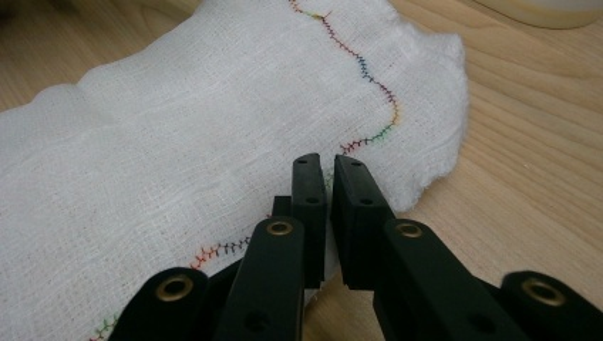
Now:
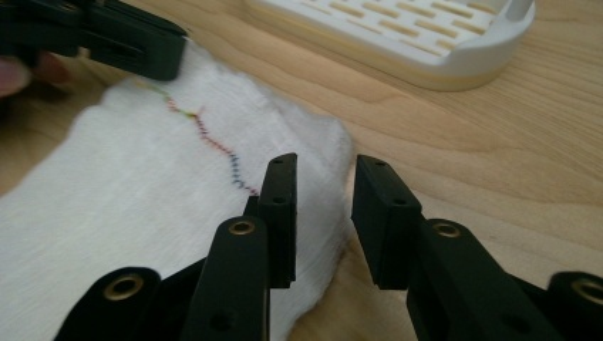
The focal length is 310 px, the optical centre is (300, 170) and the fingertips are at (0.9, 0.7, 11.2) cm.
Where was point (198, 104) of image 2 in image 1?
[324, 8]
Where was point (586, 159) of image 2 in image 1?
out of view
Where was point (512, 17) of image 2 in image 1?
out of view
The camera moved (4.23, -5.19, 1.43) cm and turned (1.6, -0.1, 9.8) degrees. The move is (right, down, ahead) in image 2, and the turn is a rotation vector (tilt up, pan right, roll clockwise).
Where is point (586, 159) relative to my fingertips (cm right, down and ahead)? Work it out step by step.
Match in image 1: out of view, so can't triangulate
Depth ≈ 12.4 cm
Right of the camera = (x − centre x) × depth / focal length = (586 − 300) × 12.4 / 310 = 11.4 cm
Down from the camera = (y − centre y) × depth / focal length = (159 − 170) × 12.4 / 310 = -0.4 cm
From the fingertips = (right, down, depth) − fingertips = (11.4, -0.4, 12.4) − (0.9, 0.7, 11.2) = (10.5, -1.1, 1.2) cm
Between the fingers? no
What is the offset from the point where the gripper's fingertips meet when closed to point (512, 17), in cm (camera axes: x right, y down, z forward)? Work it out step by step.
Match in image 1: out of view, so can't triangulate
Depth ≈ 13.0 cm
Right of the camera = (x − centre x) × depth / focal length = (512 − 300) × 13.0 / 310 = 8.9 cm
Down from the camera = (y − centre y) × depth / focal length = (17 − 170) × 13.0 / 310 = -6.4 cm
From the fingertips = (right, down, depth) − fingertips = (8.9, -6.4, 13.0) − (0.9, 0.7, 11.2) = (8.0, -7.1, 1.8) cm
Between the fingers? no
